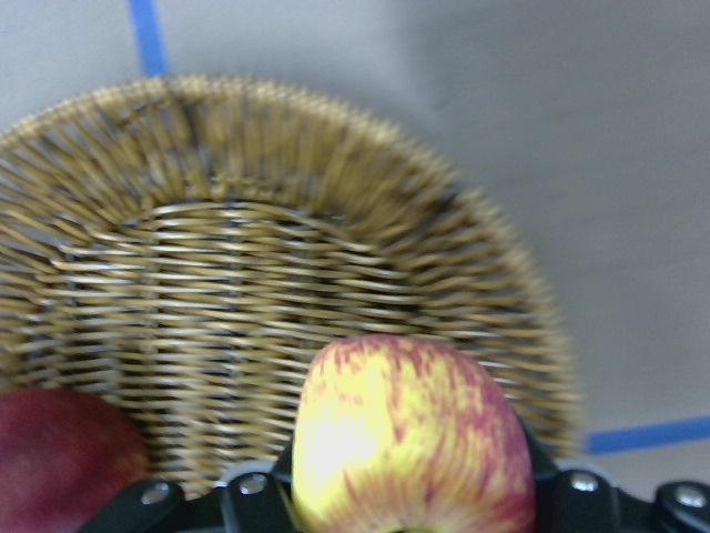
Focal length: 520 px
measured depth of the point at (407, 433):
0.106 meters
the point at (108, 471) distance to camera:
0.185 meters
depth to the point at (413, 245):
0.190 meters
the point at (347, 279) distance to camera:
0.205 meters
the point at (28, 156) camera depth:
0.177 meters
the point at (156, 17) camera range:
0.198 meters
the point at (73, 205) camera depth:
0.195 meters
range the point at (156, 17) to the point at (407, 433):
0.182 meters
